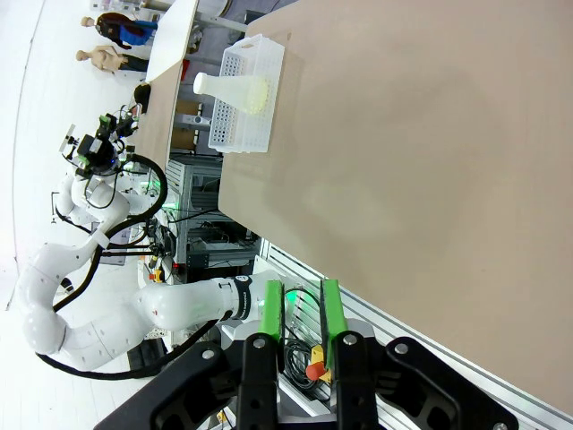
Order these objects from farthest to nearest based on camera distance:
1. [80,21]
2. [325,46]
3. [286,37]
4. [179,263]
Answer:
[80,21] > [179,263] > [286,37] > [325,46]

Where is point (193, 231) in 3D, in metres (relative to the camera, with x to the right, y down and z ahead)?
(-0.663, 0.074, 2.226)

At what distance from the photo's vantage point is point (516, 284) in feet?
1.037

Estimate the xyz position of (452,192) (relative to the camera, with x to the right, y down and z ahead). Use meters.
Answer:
(0.219, -0.038, 0.393)

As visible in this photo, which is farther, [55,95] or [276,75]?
[55,95]

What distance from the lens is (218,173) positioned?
6.172 ft

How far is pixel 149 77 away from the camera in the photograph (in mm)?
2224

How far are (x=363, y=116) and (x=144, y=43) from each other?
161.07 inches

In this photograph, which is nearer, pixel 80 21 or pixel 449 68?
pixel 449 68

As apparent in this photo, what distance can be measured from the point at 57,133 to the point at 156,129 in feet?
10.340

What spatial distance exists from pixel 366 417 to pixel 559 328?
0.352 meters

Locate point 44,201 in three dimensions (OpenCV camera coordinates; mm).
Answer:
(-3517, -287, 3760)

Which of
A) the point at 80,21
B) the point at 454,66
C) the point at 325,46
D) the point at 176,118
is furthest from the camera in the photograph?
the point at 80,21

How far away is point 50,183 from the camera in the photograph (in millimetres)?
3763

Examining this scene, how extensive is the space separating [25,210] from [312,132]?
15.889 ft

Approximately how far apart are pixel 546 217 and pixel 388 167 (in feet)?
0.825

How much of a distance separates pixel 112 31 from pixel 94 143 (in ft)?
12.150

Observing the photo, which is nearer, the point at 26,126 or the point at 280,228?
the point at 280,228

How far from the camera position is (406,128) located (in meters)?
0.451

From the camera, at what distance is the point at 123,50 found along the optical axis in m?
3.826

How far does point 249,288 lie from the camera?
86.3 centimetres

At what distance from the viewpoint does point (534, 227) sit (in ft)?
0.983

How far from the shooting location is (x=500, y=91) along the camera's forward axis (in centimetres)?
32.7
